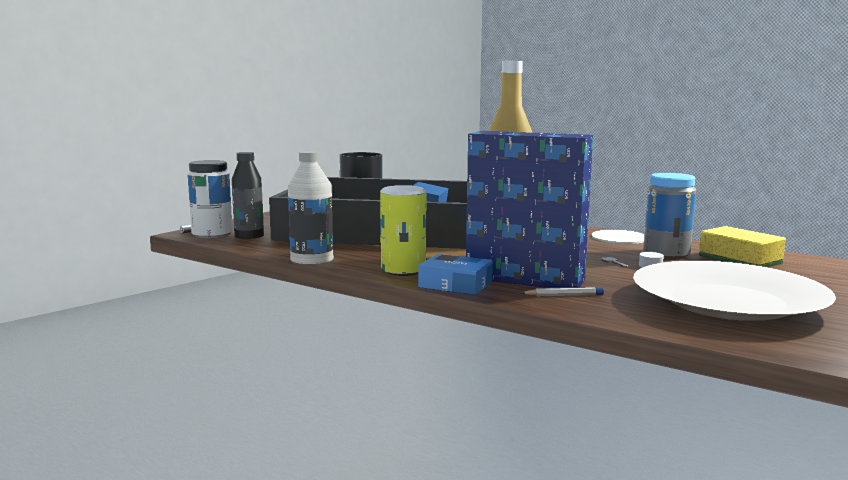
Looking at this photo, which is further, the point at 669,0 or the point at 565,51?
the point at 565,51

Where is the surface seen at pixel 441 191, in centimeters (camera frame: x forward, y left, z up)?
(124.5, -3.0, 8.3)

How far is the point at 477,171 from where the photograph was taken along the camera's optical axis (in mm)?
997

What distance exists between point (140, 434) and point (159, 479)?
0.295m

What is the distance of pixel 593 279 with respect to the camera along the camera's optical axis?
1.035 metres

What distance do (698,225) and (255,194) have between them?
363.7 centimetres

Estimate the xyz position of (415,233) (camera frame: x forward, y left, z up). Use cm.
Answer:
(103.6, 1.2, 0.9)

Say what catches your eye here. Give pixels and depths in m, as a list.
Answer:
- box [455,274]: 0.965 m
- sponge [742,246]: 1.106 m

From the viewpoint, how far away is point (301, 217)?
1.095 meters

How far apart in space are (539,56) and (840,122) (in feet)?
6.280

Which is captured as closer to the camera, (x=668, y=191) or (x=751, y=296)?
(x=751, y=296)

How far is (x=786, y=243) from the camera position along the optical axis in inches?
158.20

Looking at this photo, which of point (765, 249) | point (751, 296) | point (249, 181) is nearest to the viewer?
point (751, 296)

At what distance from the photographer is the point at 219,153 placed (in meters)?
3.893

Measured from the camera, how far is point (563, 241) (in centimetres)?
97.1

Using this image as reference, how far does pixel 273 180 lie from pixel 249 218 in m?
2.968

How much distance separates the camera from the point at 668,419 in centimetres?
237.8

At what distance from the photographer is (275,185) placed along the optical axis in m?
4.182
